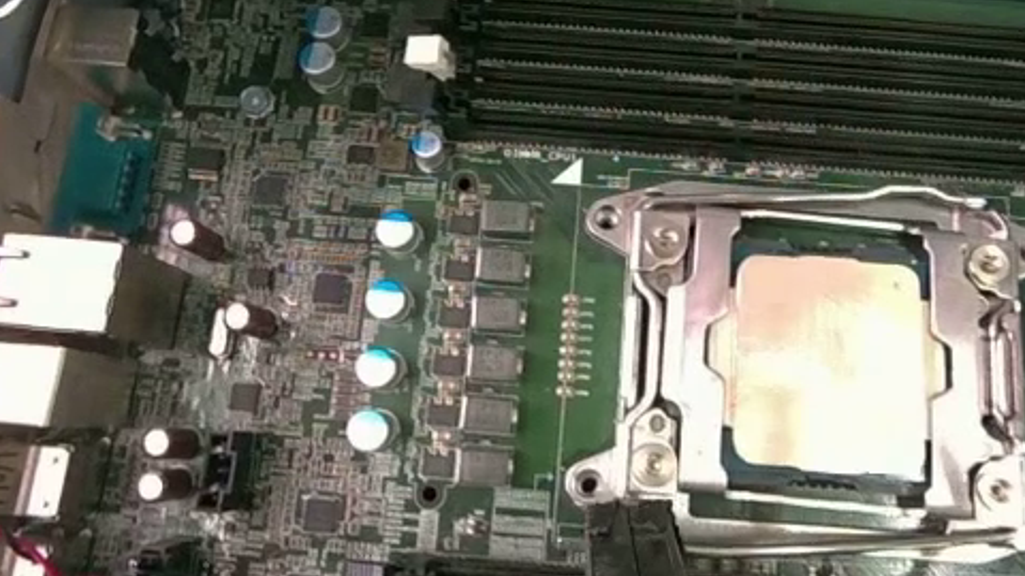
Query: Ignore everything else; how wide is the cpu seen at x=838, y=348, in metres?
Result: My estimate is 0.044 metres.
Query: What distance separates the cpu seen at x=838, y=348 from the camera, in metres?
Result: 0.172 metres or so.
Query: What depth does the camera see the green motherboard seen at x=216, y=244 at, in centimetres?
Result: Approximately 18.2 centimetres.
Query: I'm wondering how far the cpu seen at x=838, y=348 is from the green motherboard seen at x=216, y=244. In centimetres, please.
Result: It comes to 13.2 centimetres.
